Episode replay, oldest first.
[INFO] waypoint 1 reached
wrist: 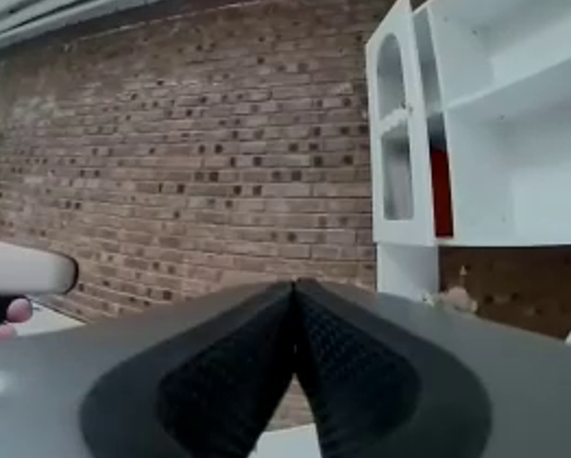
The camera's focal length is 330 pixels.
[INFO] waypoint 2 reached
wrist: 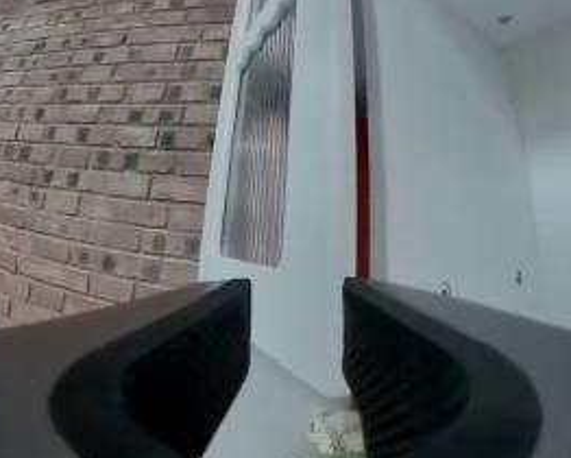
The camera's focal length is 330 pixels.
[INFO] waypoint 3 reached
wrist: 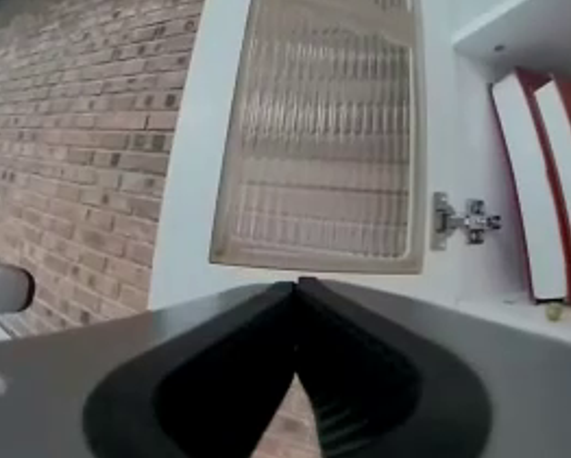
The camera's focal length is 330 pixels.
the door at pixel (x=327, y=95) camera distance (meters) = 0.30
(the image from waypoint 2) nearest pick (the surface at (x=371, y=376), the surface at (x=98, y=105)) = surface at (x=371, y=376)
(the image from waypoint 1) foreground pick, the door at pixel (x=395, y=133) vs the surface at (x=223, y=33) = door at pixel (x=395, y=133)
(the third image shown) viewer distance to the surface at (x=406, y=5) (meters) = 0.32
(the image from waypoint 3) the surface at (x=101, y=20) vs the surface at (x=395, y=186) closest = surface at (x=395, y=186)
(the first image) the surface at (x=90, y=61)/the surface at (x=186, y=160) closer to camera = surface at (x=186, y=160)
